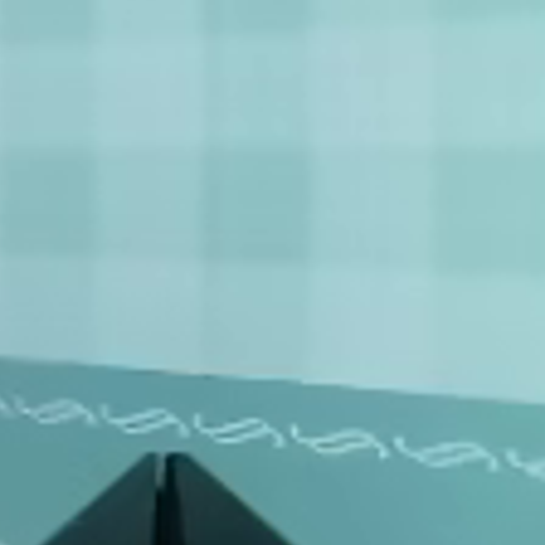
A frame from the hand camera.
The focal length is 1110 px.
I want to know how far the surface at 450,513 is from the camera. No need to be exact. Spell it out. Thirty-eight centimetres
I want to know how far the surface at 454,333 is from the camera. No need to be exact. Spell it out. Thirty-eight centimetres
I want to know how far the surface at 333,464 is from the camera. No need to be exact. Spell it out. Thirty-nine centimetres
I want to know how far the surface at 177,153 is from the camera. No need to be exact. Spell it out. Forty centimetres
